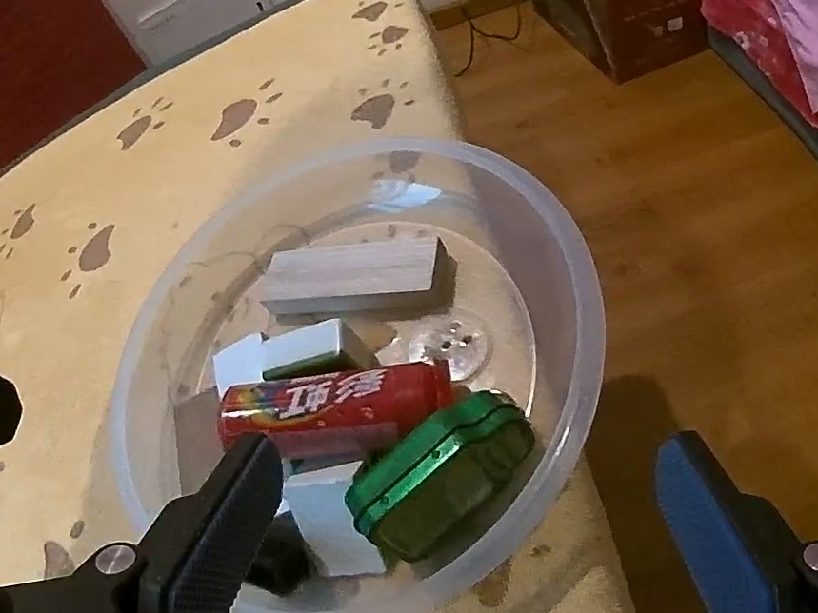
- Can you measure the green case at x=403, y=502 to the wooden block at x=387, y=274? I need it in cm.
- The distance separating the green case at x=403, y=502 and the wooden block at x=387, y=274 is roughly 11.5 centimeters.
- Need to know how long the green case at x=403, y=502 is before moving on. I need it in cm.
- Judging from the image, the green case at x=403, y=502 is about 6.6 centimeters long.
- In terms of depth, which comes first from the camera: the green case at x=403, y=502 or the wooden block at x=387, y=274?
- Checking the green case at x=403, y=502 against the wooden block at x=387, y=274, the one with less depth is the green case.
